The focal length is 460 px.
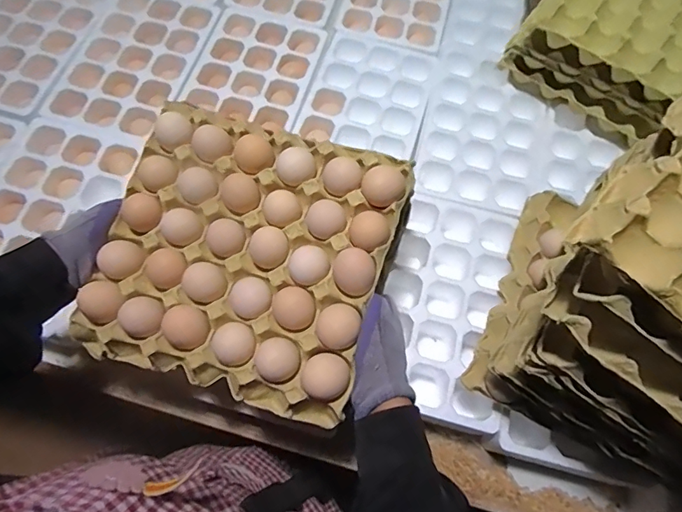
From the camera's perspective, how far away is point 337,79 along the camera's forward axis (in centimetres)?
74.0

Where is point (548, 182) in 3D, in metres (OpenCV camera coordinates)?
(0.315, -0.112, 0.693)

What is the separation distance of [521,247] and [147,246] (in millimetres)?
463

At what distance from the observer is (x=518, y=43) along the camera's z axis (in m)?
0.69

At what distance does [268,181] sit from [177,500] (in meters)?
0.30

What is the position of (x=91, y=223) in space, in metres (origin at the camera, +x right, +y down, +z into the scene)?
(-0.252, -0.033, 0.460)

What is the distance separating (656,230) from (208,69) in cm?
67.1

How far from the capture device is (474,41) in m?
0.79

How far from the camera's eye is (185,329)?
0.44 meters

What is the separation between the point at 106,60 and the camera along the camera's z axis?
29.22 inches

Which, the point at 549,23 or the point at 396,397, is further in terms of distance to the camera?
the point at 549,23

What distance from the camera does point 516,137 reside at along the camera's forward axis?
0.72 meters

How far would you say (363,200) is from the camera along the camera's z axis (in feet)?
1.51

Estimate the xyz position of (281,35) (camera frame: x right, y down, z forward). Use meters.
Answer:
(-0.101, -0.374, 0.776)

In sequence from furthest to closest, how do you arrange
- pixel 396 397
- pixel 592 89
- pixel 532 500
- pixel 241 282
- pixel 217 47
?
pixel 217 47
pixel 592 89
pixel 532 500
pixel 241 282
pixel 396 397

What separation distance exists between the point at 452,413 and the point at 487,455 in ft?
0.36

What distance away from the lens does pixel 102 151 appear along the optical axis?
2.232 feet

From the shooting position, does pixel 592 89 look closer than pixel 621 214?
No

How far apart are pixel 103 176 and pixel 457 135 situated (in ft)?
1.75

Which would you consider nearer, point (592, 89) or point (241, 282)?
point (241, 282)

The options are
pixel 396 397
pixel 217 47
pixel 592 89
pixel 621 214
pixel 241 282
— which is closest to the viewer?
pixel 621 214

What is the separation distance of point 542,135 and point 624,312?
1.566ft

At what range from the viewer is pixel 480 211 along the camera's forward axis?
658 mm
